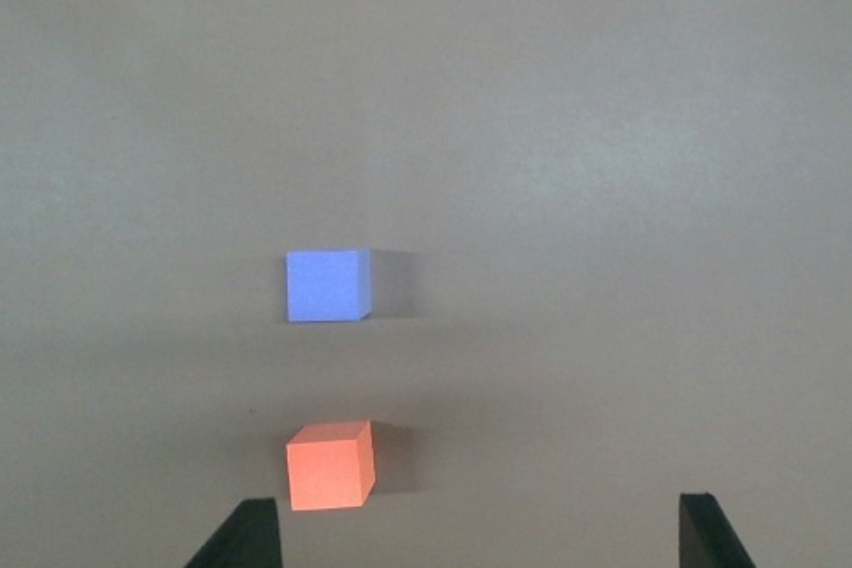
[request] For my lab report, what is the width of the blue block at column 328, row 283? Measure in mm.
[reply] Roughly 69 mm.
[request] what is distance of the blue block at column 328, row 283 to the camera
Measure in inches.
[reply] Roughly 22.7 in.
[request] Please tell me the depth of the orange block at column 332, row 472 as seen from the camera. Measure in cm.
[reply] Roughly 59.0 cm.
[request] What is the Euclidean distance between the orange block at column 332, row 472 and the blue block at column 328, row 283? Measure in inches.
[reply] Roughly 6.5 in.
